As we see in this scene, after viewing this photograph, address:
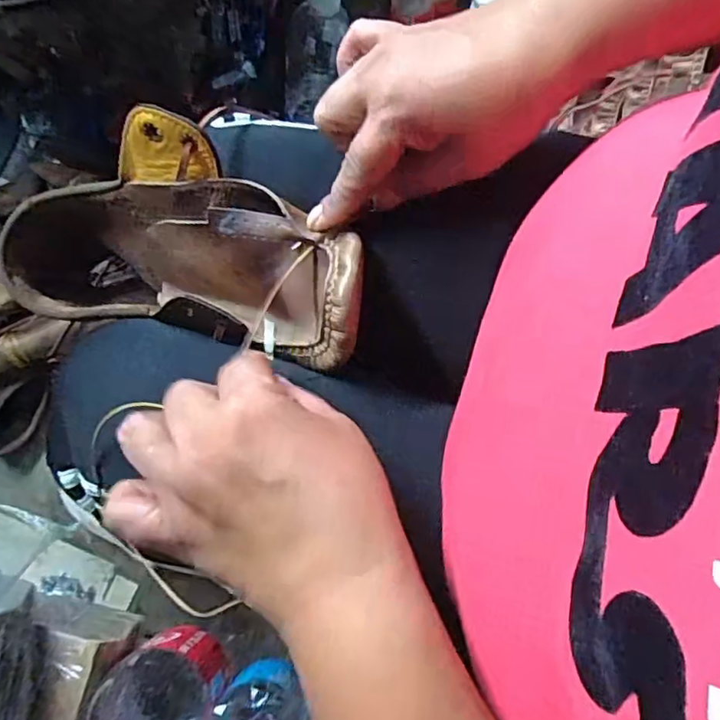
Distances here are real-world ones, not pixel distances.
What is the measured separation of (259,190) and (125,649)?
447 mm

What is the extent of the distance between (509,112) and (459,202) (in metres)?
0.057

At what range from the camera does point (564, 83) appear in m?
0.259

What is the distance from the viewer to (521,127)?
0.883 feet

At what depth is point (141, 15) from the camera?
0.709 metres

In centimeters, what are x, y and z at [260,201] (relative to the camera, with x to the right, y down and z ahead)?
(-5.2, -8.3, 31.5)

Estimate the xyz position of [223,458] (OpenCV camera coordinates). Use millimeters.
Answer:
(-50, 36, 222)

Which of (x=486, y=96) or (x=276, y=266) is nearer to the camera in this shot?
(x=486, y=96)

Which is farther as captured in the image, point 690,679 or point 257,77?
point 257,77

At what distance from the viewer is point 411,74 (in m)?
0.260

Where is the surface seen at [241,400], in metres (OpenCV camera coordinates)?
(-0.045, 0.015, 0.231)

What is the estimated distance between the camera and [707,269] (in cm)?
14.9

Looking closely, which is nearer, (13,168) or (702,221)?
(702,221)

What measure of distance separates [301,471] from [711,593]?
14.0 centimetres

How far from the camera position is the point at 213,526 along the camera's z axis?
0.228 metres

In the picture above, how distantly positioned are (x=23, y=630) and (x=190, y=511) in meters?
0.385

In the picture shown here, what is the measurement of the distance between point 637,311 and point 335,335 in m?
0.159

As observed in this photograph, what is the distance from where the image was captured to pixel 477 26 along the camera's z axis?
0.866 ft

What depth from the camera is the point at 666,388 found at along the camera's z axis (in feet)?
0.498

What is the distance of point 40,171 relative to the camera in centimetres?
78.5

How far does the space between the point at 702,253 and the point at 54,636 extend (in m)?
0.560

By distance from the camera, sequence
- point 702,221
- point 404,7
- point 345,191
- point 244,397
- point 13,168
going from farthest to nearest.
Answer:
1. point 13,168
2. point 404,7
3. point 345,191
4. point 244,397
5. point 702,221

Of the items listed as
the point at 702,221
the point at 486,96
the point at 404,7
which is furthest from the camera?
the point at 404,7
